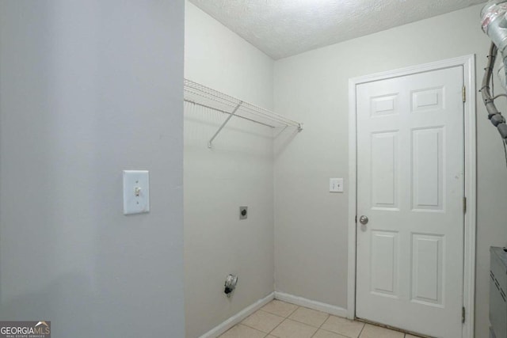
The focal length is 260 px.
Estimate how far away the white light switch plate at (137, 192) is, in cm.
73.9
